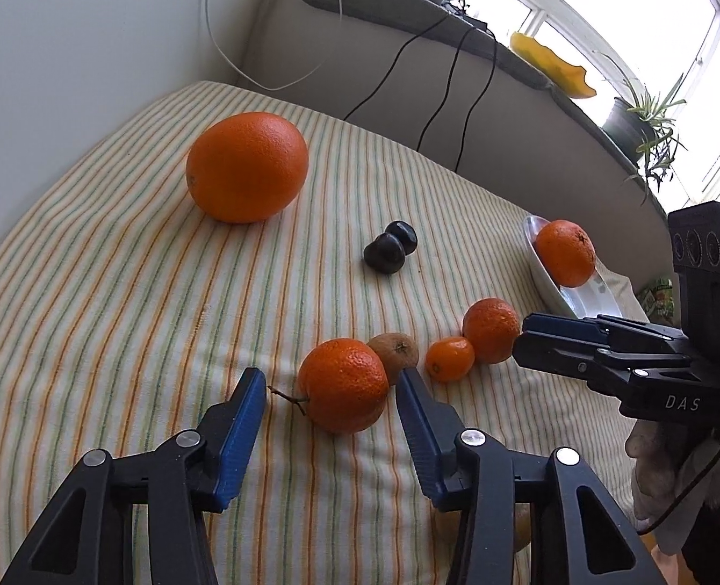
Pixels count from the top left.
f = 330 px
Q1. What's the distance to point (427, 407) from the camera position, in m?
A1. 0.10 meters.

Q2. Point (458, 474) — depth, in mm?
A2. 72 millimeters.

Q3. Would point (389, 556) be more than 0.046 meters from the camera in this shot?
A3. Yes.

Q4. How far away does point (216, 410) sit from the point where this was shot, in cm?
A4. 9 centimeters.

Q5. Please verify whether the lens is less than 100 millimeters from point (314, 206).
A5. No.

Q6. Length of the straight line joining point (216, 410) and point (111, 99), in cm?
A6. 24 centimeters.

